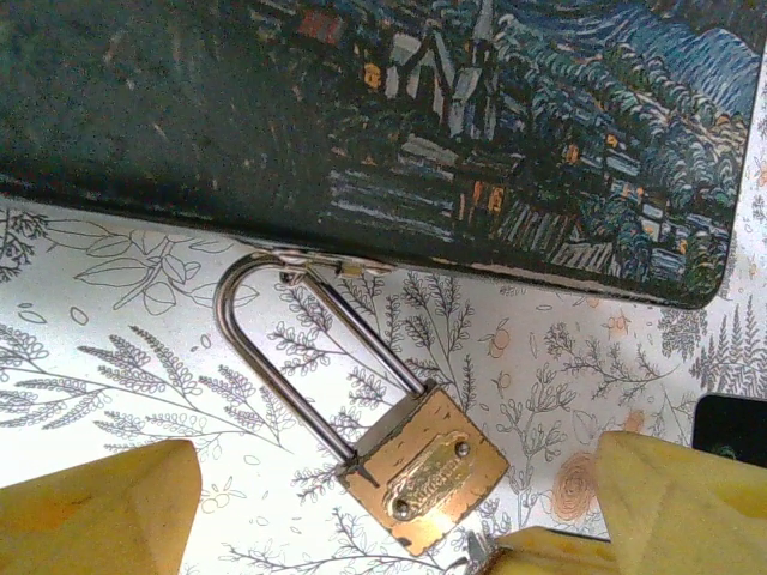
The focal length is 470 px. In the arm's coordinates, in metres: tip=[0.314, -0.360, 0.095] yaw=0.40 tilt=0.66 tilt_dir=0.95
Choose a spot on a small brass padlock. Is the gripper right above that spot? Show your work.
Small brass padlock: at (426, 470)
Spot straight below the gripper: (390, 454)
Error right in the image ~ 0.007 m
Error up in the image ~ -0.005 m
Image right, in the arm's axes = (cos(yaw), sin(yaw)) = (cos(0.40), sin(0.40)) = (0.921, 0.389)
Image up, in the arm's axes = (-sin(yaw), cos(yaw)) = (-0.389, 0.921)
Move = error right * image right + error up * image up = 0.007 * (0.921, 0.389) + (-0.005) * (-0.389, 0.921) = (0.008, -0.002) m
New position = tip + move = (0.314, -0.360) + (0.008, -0.002) = (0.322, -0.362) m
Length of the move = sqrt(0.008**2 + (-0.002)**2) = 0.008 m
Lined up (within 0.02 m)? 0.008 < 0.02, so yes
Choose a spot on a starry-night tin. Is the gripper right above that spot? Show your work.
Starry-night tin: at (384, 108)
Spot straight below the gripper: (390, 454)
Error right in the image ~ -0.010 m
Error up in the image ~ 0.064 m
Image right, in the arm's axes = (cos(yaw), sin(yaw)) = (cos(0.40), sin(0.40)) = (0.921, 0.389)
Image up, in the arm's axes = (-sin(yaw), cos(yaw)) = (-0.389, 0.921)
Move = error right * image right + error up * image up = -0.010 * (0.921, 0.389) + 0.064 * (-0.389, 0.921) = (-0.034, 0.055) m
New position = tip + move = (0.314, -0.360) + (-0.034, 0.055) = (0.280, -0.305) m
Length of the move = sqrt((-0.034)**2 + 0.055**2) = 0.065 m
Lined up (within 0.02 m)? 0.065 >= 0.02, so no
